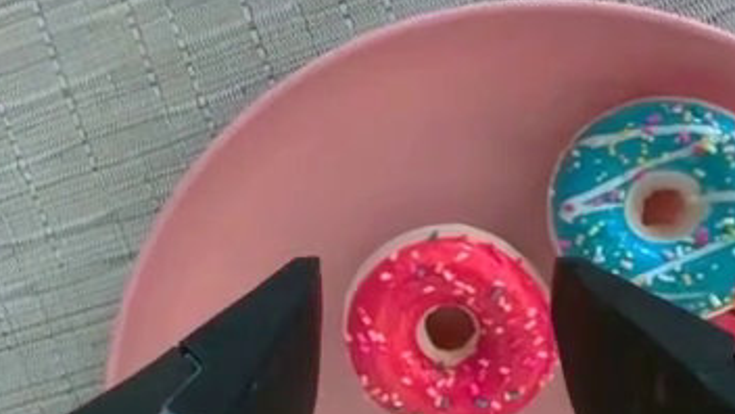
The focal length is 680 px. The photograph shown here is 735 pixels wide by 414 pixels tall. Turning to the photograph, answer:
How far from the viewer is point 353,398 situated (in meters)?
0.175

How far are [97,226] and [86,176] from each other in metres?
0.014

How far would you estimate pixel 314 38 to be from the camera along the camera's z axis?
6.85 inches

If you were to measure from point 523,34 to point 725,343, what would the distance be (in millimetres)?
87

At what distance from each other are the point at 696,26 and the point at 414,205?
0.240ft

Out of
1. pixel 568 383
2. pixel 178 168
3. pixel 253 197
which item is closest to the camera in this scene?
pixel 568 383

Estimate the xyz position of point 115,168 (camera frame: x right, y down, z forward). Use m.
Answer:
(-0.068, -0.011, 0.185)

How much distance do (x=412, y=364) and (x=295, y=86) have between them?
0.067 metres

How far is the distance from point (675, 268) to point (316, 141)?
83mm

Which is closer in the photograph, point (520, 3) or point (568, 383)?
point (568, 383)

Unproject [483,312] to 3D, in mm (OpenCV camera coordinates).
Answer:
(26, 23, 150)

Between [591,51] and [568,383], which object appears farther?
[591,51]

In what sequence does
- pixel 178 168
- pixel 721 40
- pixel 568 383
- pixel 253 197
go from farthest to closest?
1. pixel 178 168
2. pixel 253 197
3. pixel 721 40
4. pixel 568 383

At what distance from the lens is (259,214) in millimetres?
164

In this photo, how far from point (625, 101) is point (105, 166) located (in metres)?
0.134

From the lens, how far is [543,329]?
0.150 metres

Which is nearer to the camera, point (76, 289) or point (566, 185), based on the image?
point (566, 185)

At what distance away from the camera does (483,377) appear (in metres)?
0.151

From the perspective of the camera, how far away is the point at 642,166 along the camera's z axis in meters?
0.142

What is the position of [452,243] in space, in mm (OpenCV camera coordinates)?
(19, 8, 153)

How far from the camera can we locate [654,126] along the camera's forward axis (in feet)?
0.463

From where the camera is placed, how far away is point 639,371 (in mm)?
78

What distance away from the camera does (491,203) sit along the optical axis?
163 millimetres
